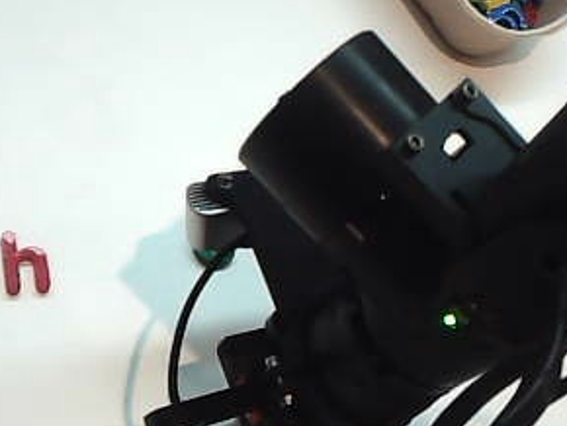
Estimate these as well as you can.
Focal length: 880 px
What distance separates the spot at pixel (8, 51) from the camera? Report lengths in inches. roughly 19.5 inches
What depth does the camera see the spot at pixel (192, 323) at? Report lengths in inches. roughly 18.0 inches
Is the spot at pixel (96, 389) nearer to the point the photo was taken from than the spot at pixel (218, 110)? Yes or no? yes
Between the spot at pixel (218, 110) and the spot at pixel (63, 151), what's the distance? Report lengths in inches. roughly 3.7 inches
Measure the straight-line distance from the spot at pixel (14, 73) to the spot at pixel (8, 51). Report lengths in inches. roughly 0.5 inches
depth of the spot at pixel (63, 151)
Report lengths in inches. roughly 18.9 inches
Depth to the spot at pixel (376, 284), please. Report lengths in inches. roughly 11.0 inches
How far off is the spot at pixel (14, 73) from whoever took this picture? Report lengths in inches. roughly 19.4 inches
